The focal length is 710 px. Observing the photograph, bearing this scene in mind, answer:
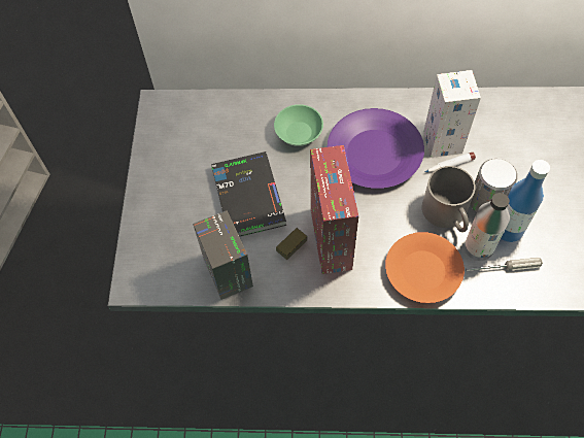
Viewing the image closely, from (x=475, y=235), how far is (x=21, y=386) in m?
1.480

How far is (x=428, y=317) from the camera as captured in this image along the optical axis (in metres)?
2.214

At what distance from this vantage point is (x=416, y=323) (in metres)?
2.206

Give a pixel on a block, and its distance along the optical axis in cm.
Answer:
[292, 243], 143.8 cm

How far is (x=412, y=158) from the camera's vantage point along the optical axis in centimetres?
153.7

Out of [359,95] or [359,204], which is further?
[359,95]

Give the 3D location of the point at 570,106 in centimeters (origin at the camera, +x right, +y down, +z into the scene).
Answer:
(62.1, -25.1, 160.9)

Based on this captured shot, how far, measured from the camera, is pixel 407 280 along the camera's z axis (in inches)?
55.51

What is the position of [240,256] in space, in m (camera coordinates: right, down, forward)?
(-0.093, 0.067, 1.286)

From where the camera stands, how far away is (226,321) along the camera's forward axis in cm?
222.4

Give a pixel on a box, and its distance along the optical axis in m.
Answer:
(333, 208), 1.242 m

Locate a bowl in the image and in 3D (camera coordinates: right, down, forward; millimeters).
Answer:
(299, 125), at (16, -210, 1599)

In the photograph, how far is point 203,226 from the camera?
131.8 centimetres

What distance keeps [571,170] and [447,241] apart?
333 millimetres

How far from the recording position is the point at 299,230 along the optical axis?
1.453 m

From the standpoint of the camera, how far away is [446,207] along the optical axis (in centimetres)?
140.0

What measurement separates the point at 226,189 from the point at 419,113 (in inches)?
18.59

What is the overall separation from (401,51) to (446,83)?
13.71 inches
